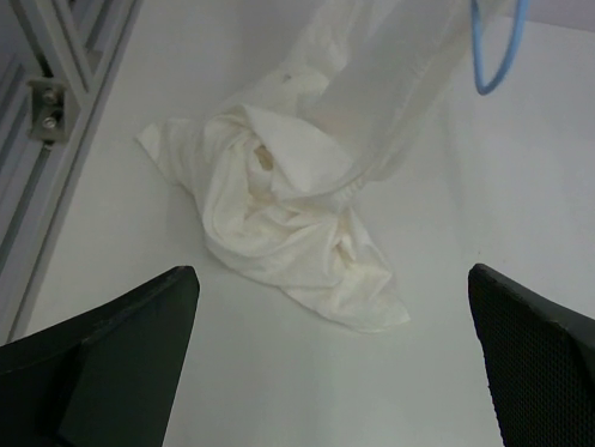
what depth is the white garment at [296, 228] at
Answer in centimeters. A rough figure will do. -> about 41 cm
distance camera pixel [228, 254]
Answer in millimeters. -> about 406 mm
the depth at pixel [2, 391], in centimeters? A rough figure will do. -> about 7 cm
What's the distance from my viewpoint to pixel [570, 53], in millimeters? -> about 674 mm
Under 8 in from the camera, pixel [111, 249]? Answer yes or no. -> no
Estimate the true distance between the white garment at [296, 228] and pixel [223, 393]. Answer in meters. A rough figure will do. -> about 0.15 m
